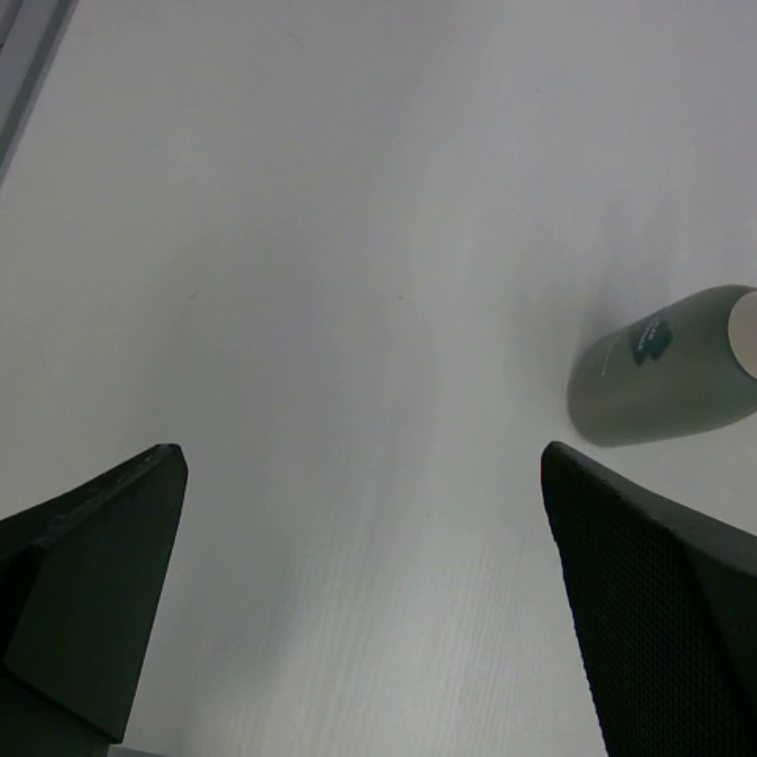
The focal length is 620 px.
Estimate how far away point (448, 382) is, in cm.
41.4
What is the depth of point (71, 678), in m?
0.095
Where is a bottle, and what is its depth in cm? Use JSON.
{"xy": [686, 371], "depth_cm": 31.4}
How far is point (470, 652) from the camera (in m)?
0.381
